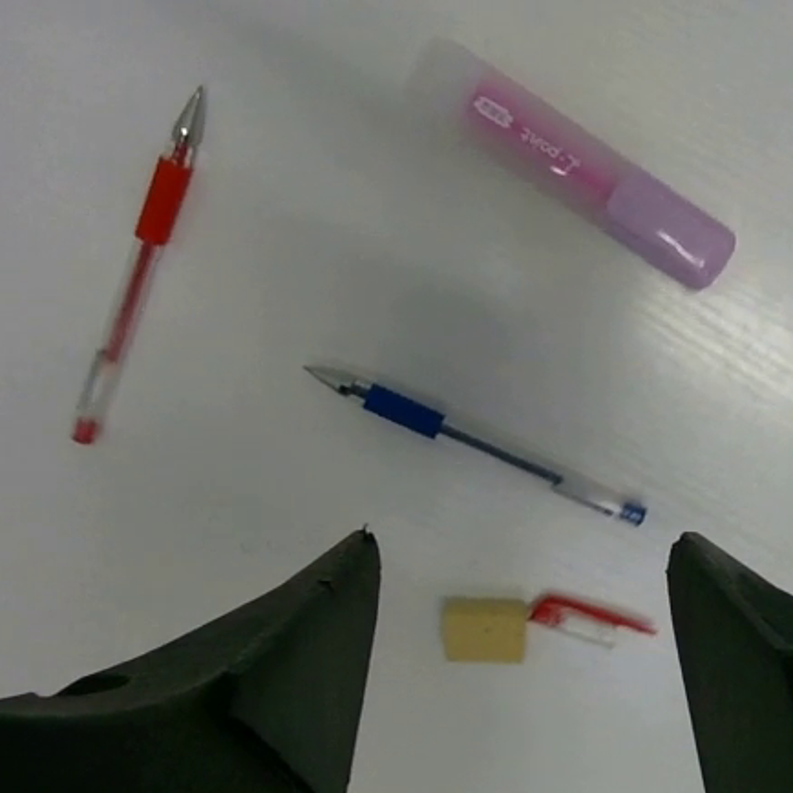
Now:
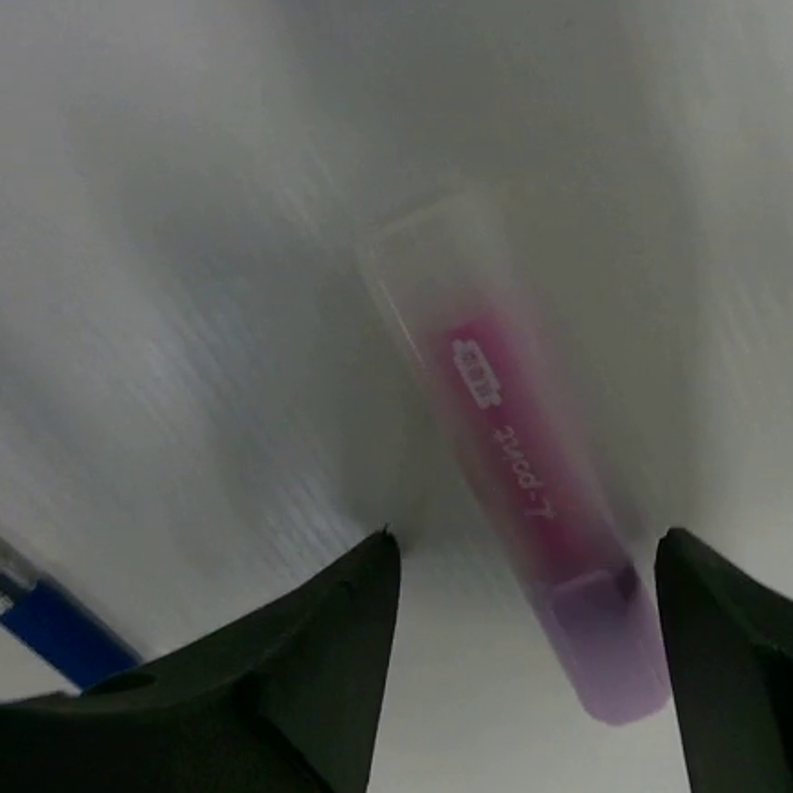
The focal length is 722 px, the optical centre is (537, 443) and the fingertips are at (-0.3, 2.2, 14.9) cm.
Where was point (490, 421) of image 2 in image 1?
[514, 131]
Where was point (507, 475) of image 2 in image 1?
[537, 157]
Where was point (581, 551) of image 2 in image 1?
[611, 173]
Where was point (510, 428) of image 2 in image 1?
[527, 129]
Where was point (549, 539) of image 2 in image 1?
[584, 178]
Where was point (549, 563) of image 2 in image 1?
[593, 189]
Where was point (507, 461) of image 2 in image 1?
[535, 147]
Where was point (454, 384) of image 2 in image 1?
[482, 123]
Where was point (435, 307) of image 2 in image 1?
[457, 90]
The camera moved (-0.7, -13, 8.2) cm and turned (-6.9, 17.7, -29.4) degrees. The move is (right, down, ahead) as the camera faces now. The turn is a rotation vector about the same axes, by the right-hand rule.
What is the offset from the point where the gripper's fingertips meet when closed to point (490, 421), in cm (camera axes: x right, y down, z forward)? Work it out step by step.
Match in image 1: (514, 131)
Lens distortion: small
With the camera's turn undone = (514, 131) rotated by (6.9, -17.7, 29.4) degrees = (482, -11)
Shift in y = -11 - 421 = -432 px
Pixels from centre = -11 - 443 = -454 px
Depth = (focal length * move down - pixels from centre * move ahead) / shift = (722 * (-13) - (-454) * 8.2) / (-432) = (-9386 - (-3722.8)) / (-432) = -5663.2 / (-432) = 13.1 cm
Right of the camera = (x - centre x) * depth / focal length = (490 - 537) * 13.1 / 722 = -0.9 cm
Down from the camera = (y - centre y) * depth / focal length = (421 - 443) * 13.1 / 722 = -0.4 cm
From the fingertips = (right, down, depth) - fingertips = (-0.9, -0.4, 13.1) - (-0.3, 2.2, 14.9) = (-0.6, -2.6, -1.8) cm
Is that point where the fingertips would close? no
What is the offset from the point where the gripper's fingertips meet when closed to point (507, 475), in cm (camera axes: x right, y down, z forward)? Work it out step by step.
Match in image 1: (537, 157)
Lens distortion: small
With the camera's turn undone = (537, 157) rotated by (6.9, -17.7, 29.4) degrees = (489, 30)
Shift in y = 30 - 475 = -445 px
Pixels from centre = 30 - 443 = -413 px
Depth = (focal length * move down - pixels from centre * move ahead) / shift = (722 * (-13) - (-413) * 8.2) / (-445) = (-9386 - (-3386.6)) / (-445) = -5999.4 / (-445) = 13.5 cm
Right of the camera = (x - centre x) * depth / focal length = (507 - 537) * 13.5 / 722 = -0.6 cm
Down from the camera = (y - centre y) * depth / focal length = (475 - 443) * 13.5 / 722 = 0.6 cm
From the fingertips = (right, down, depth) - fingertips = (-0.6, 0.6, 13.5) - (-0.3, 2.2, 14.9) = (-0.3, -1.6, -1.4) cm
Is that point where the fingertips would close? no
